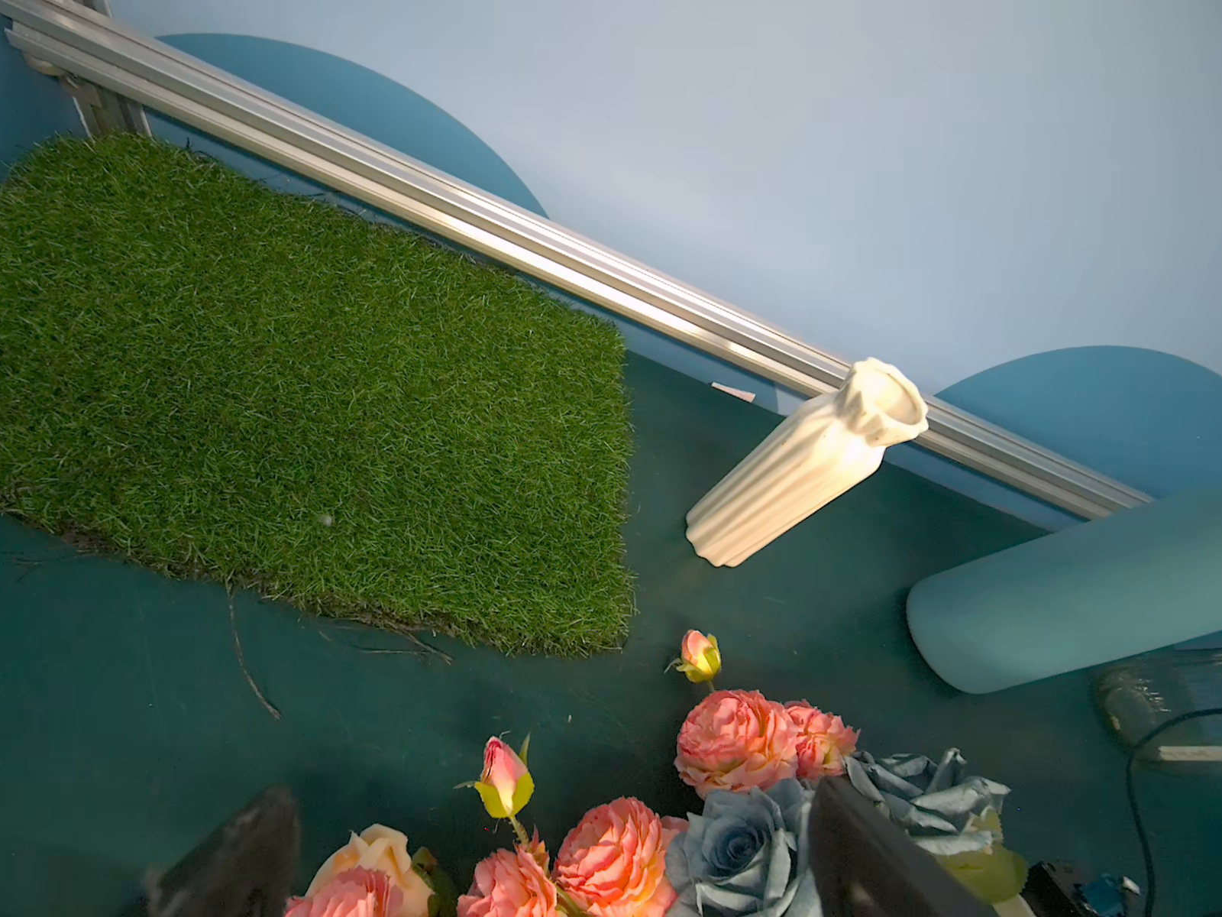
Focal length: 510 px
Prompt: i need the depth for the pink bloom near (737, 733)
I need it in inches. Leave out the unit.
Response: 11.6

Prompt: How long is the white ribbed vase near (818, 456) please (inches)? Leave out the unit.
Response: 6.8

